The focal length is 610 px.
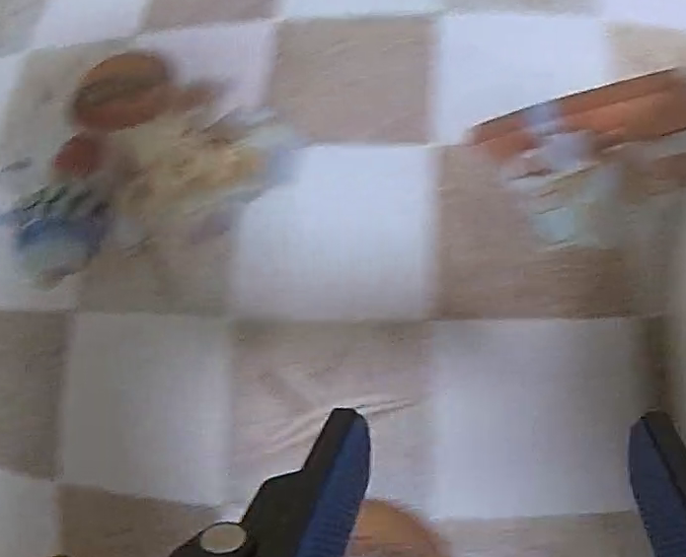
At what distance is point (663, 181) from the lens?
0.618 ft

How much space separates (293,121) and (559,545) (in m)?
0.17

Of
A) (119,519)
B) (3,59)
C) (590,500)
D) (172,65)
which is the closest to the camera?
(590,500)

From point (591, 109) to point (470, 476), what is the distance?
13.5 centimetres

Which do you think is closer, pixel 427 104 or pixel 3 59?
pixel 427 104

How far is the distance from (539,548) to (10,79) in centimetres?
30.1

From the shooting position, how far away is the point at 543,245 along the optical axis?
0.19 meters

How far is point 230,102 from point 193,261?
0.211 ft

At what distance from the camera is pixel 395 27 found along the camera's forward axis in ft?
0.74

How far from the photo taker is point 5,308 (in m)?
0.22

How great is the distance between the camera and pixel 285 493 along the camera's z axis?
0.09m

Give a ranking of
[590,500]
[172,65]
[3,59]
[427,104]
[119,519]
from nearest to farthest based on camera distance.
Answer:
1. [590,500]
2. [119,519]
3. [427,104]
4. [172,65]
5. [3,59]

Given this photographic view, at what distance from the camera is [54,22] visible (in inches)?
10.35

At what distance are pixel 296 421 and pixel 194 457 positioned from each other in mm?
37

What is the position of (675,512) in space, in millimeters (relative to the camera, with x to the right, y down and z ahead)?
(50, 38, 79)

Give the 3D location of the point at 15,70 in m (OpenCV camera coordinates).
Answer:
(-0.169, -0.098, 0.258)

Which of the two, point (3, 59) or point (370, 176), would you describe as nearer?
point (370, 176)

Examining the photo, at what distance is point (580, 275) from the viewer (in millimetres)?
185

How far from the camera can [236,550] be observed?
7.8 cm

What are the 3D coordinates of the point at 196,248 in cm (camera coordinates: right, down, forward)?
(-5.2, -1.0, 21.2)

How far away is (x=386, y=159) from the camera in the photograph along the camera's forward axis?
0.684 feet

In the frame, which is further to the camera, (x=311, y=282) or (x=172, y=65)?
(x=172, y=65)

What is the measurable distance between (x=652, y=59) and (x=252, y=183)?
0.16m
